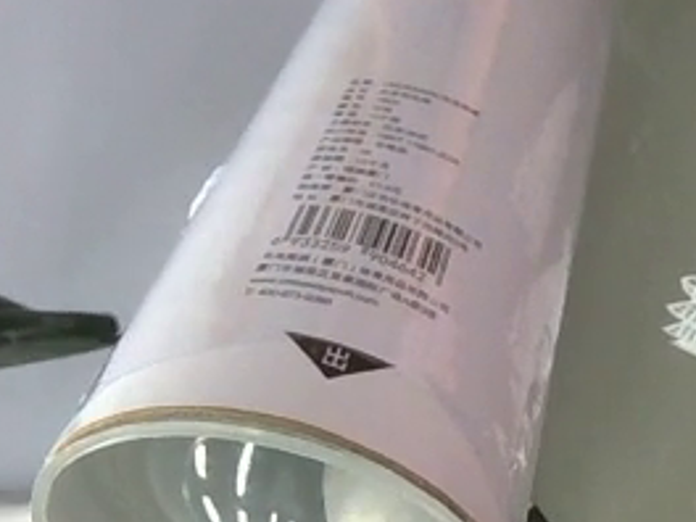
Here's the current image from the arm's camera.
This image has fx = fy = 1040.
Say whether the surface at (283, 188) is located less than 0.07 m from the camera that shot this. no
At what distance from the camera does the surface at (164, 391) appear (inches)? The surface at (164, 391) sits about 5.0 in away.
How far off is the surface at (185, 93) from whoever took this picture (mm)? 724 mm or so.
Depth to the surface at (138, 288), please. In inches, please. It's 30.9 in away.
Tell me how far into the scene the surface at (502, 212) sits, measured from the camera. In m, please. 0.157 m, roughly.
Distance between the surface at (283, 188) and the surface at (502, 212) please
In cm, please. My estimate is 3.2 cm.
